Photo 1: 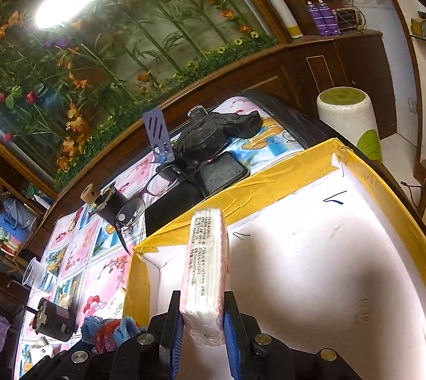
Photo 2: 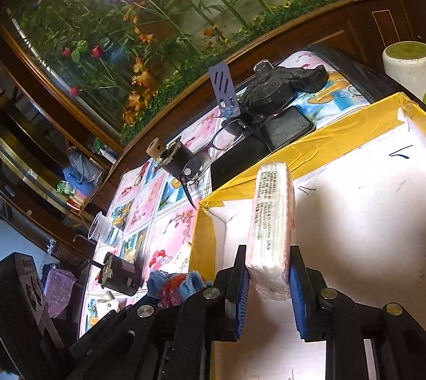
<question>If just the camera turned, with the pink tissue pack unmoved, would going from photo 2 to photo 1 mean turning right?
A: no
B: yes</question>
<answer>B</answer>
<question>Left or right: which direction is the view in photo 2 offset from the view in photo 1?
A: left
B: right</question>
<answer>A</answer>
